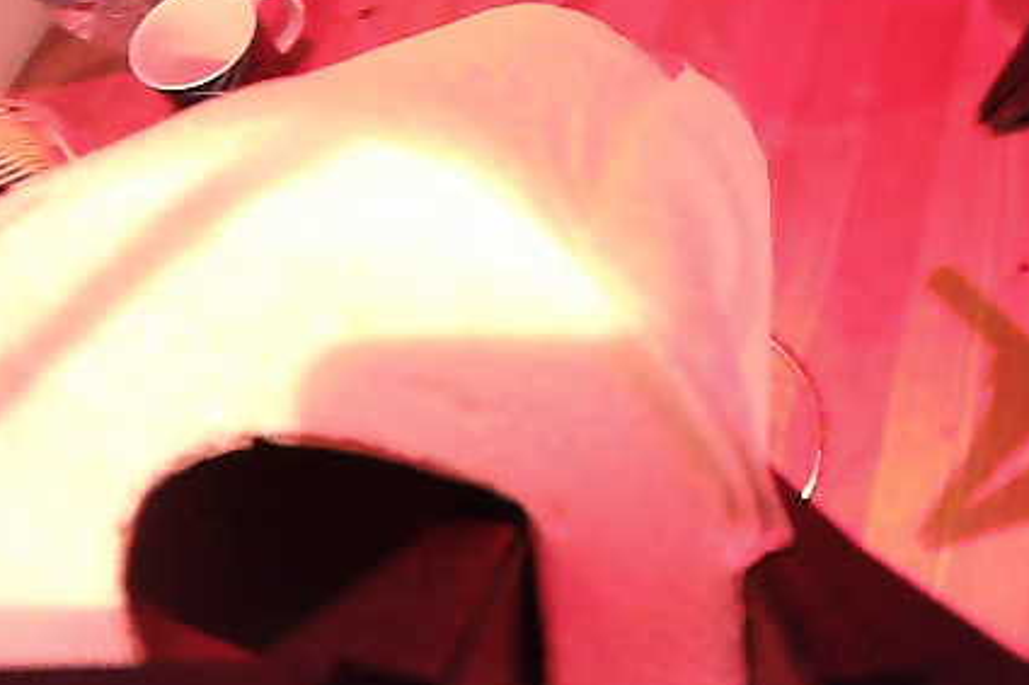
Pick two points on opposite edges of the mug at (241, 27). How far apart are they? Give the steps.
True size ~ 11.7 cm
Opposite edges: (129, 65), (304, 7)
Apparent size = sqrt((304 - 129)**2 + (65 - 7)**2) = 184 px
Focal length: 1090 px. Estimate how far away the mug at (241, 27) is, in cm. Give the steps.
Distance from the camera = focal length * true size / apparent size = 1090 * 11.7 / 184 = 69.3 cm
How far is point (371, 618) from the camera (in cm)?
8.6
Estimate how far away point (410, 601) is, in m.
0.089
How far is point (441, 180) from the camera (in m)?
0.092
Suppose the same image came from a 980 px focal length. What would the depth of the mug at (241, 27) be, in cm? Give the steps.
Distance from the camera = focal length * true size / apparent size = 980 * 11.7 / 184 = 62.3 cm
